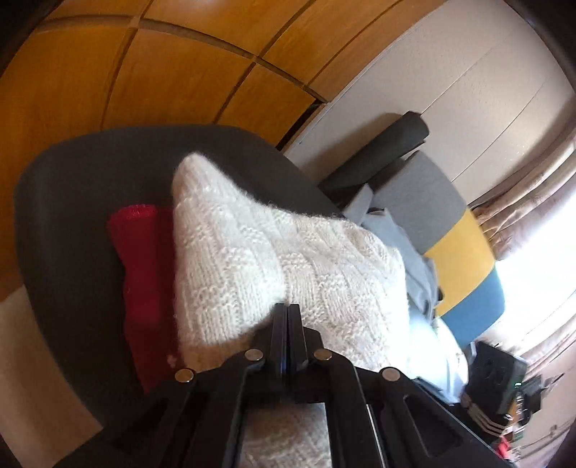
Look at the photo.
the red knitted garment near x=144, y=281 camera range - 14.3 centimetres.
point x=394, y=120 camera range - 97.9 centimetres.
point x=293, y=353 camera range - 8.2 centimetres.
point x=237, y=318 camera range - 10.6 centimetres.
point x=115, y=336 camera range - 12.0 centimetres.
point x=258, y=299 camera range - 11.7 centimetres.
